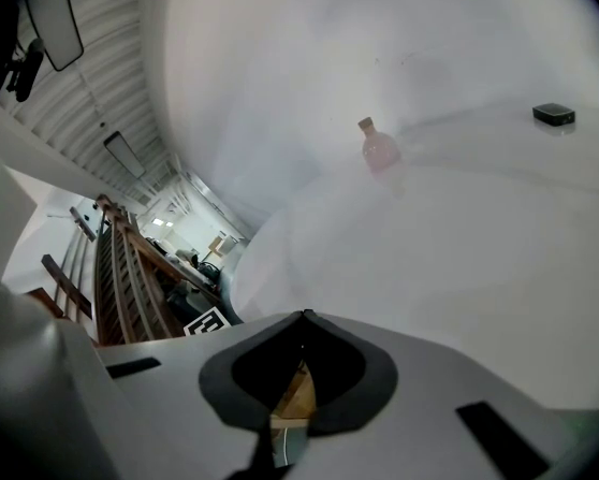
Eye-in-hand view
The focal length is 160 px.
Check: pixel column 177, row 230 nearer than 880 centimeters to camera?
yes

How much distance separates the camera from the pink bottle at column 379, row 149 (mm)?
289 millimeters

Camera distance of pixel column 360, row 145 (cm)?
49.4 centimeters

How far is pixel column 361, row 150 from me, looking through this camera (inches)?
20.0 inches

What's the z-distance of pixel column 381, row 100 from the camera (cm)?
33.3 centimeters

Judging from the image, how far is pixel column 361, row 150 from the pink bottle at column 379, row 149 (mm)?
259 millimeters

